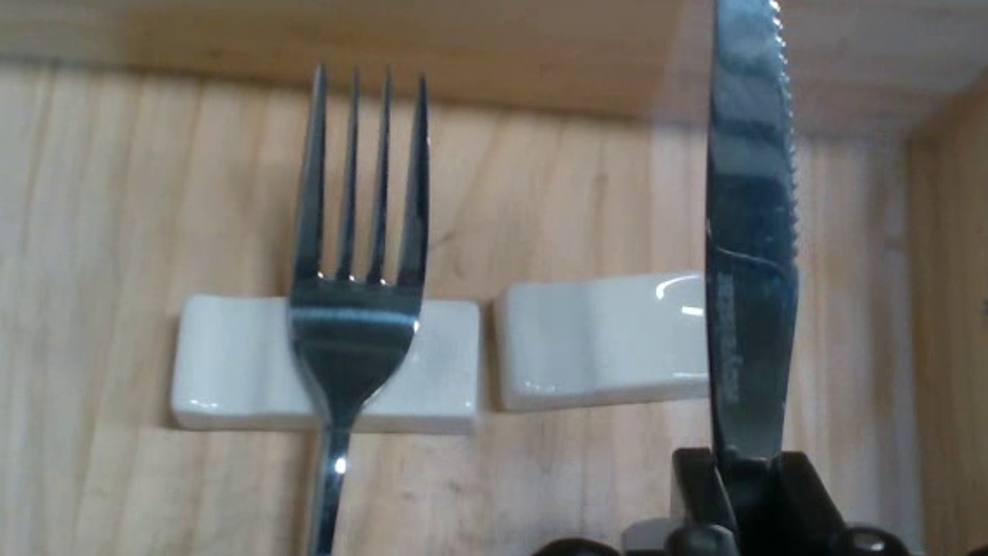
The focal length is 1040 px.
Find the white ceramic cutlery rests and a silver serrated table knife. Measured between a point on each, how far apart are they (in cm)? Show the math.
White ceramic cutlery rests: at (596, 342), depth ≈ 27.2 cm
Silver serrated table knife: at (752, 271), depth ≈ 17.3 cm
Offset in the image plane ≈ 2.5 cm
Depth offset = 27.2 − 17.3 = 9.9 cm
Straight-line distance = √(offset in the image plane² + depth offset²) = √(2.5² + 9.9²) = 10.2 cm
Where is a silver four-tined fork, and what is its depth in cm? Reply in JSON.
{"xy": [354, 315], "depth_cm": 26.2}
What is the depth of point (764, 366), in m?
0.175
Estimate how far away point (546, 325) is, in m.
0.272
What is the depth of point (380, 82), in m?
0.294
